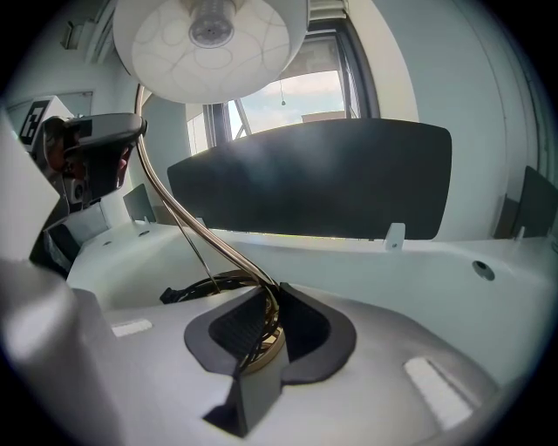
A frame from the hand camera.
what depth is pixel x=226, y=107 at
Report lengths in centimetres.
54.6 centimetres
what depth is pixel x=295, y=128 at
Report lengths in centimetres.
21.3 centimetres
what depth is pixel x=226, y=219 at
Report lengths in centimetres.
35.8 centimetres
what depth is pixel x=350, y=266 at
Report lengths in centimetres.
21.1 centimetres
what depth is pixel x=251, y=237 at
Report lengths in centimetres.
34.1 centimetres
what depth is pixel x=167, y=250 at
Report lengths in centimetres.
33.2 centimetres
